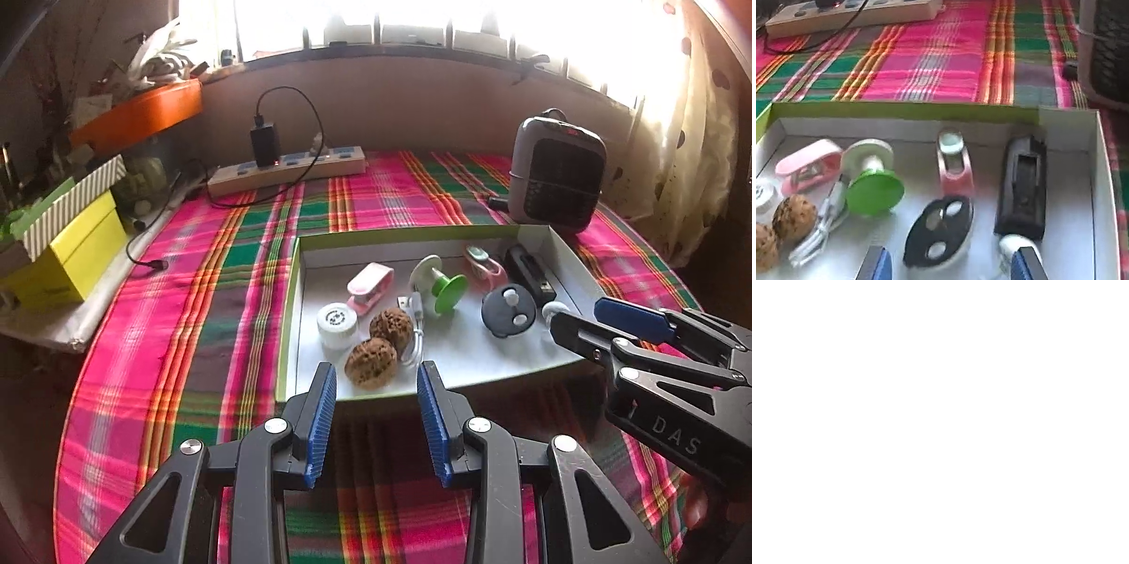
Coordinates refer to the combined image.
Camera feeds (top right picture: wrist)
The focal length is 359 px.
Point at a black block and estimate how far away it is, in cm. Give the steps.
Pixel: (1024, 189)
Edge pixels: (1000, 184), (1046, 190)
Apparent span = sqrt((1046 - 1000)^2 + (190 - 184)^2) = 46 px
True span: about 2.5 cm
Depth = focal length * true span / apparent span = 359 * 2.5 / 46 = 19.5 cm
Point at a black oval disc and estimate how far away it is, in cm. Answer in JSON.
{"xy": [939, 230], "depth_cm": 17.7}
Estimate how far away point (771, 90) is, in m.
0.342
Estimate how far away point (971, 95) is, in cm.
28.9
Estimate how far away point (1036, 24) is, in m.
0.388
